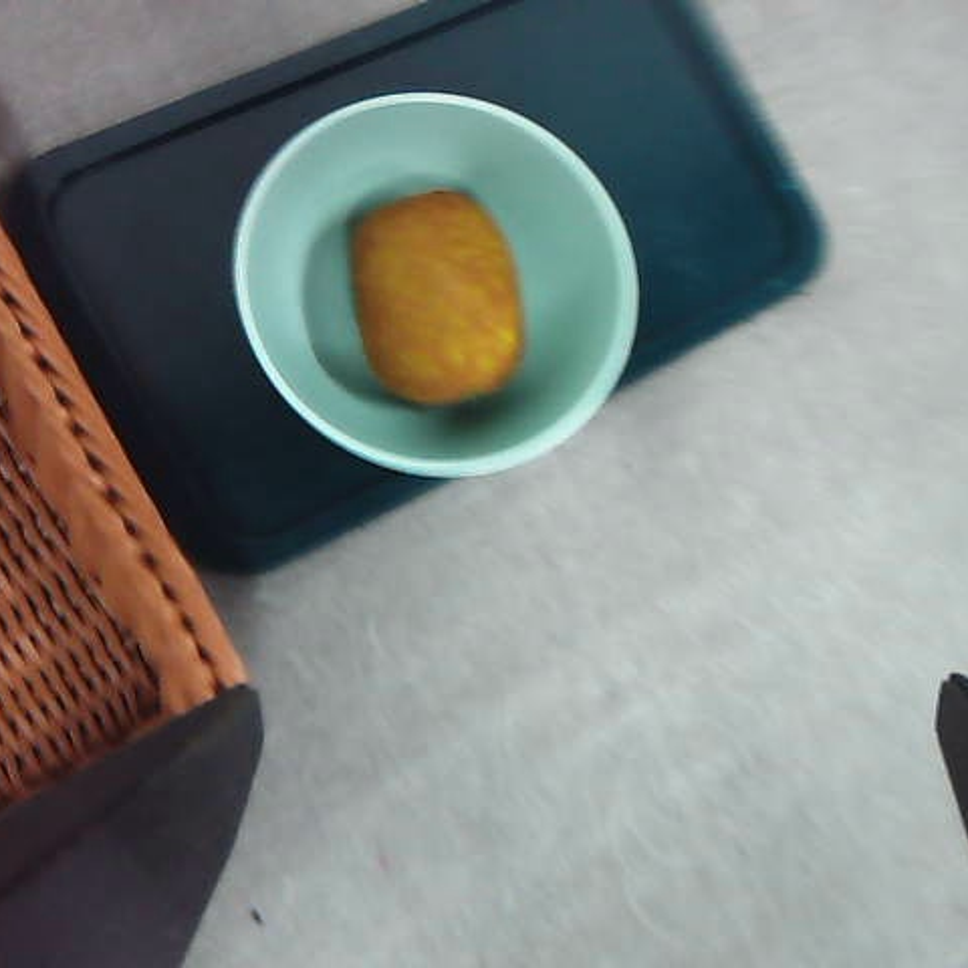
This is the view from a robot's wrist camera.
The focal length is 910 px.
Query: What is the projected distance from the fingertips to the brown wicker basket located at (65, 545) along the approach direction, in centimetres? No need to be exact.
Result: 17
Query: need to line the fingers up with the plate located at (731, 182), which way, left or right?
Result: right
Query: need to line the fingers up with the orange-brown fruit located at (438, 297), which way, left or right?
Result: left
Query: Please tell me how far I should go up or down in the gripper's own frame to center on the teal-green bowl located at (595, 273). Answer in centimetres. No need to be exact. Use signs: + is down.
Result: -3
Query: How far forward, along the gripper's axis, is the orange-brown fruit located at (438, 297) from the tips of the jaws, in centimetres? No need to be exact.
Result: 20
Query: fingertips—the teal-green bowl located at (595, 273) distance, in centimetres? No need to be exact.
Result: 21
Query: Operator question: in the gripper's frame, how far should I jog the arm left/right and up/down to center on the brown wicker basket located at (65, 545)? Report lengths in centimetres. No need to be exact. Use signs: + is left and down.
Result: (18, 5)
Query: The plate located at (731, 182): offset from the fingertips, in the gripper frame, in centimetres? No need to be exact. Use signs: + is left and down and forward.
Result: (-5, -6, 29)
